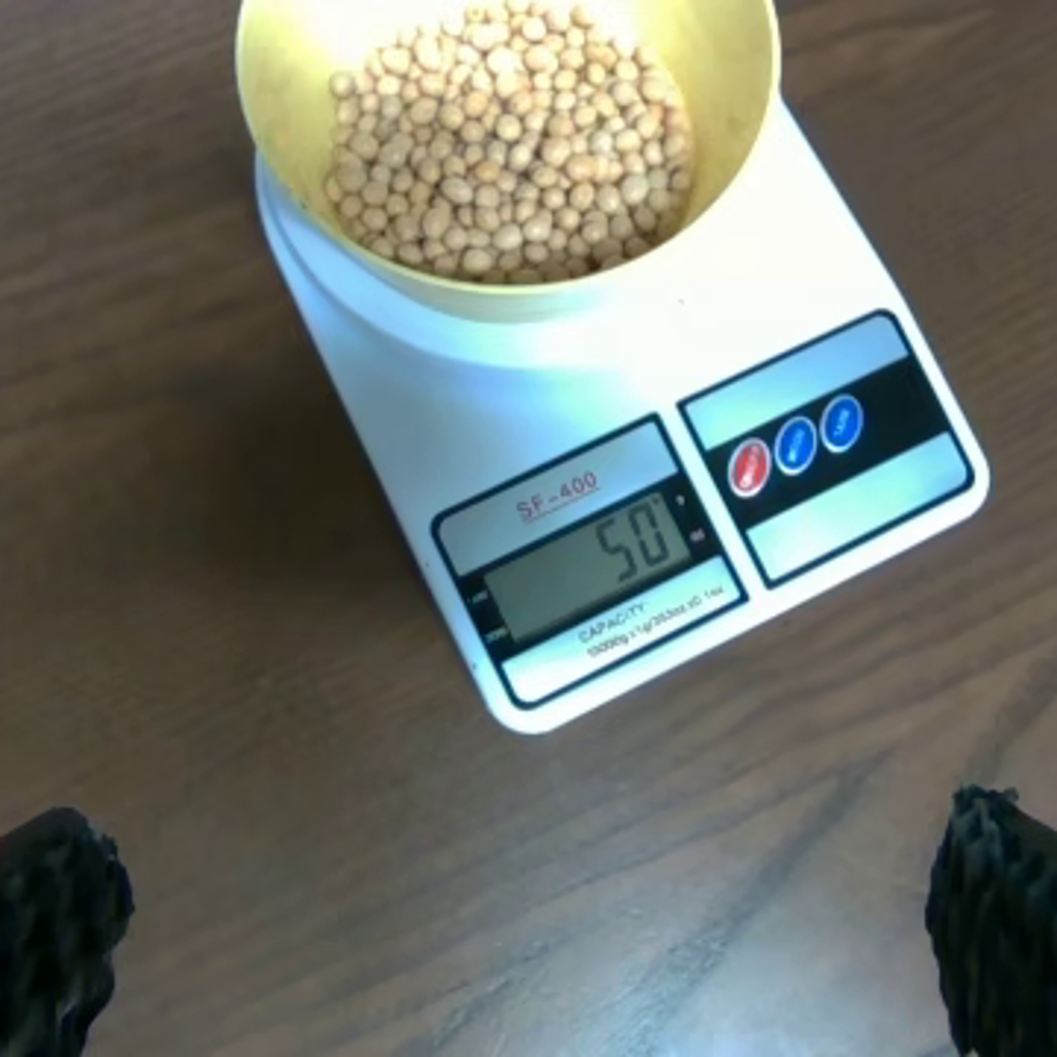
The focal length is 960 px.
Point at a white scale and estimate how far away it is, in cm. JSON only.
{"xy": [647, 485], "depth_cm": 25.2}
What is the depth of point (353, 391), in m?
0.25
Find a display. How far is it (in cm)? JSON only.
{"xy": [620, 547], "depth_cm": 24.9}
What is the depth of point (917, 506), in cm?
25.9
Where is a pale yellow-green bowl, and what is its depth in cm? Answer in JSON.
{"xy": [280, 89], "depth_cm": 21.7}
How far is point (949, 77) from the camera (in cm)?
30.7
